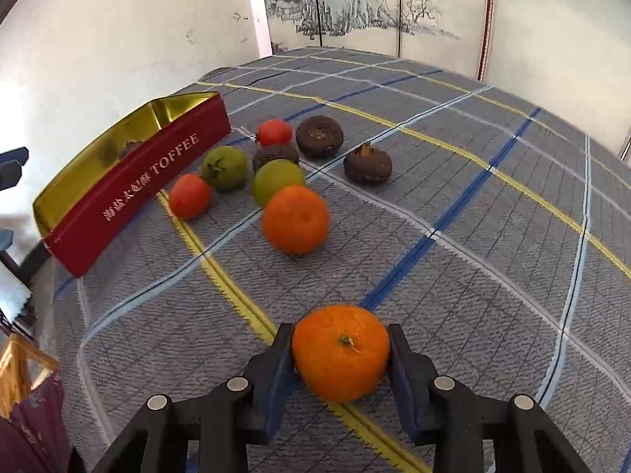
Width across the orange near <341, 343>, please. Answer: 1.5 inches.
How far is the orange near <341, 343> to the green fruit near <279, 174>? Answer: 4.4 inches.
